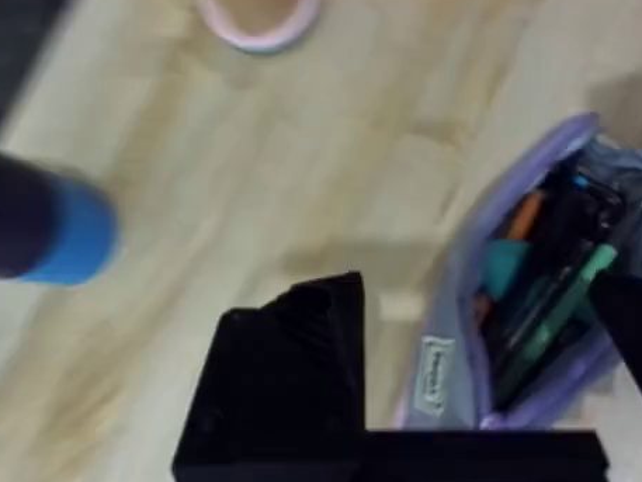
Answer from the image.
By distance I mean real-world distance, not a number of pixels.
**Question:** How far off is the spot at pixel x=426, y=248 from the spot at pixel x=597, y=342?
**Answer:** 12.8 cm

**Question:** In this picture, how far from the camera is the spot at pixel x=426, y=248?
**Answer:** 33.2 cm

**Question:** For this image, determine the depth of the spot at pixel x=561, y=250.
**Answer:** 28.3 cm

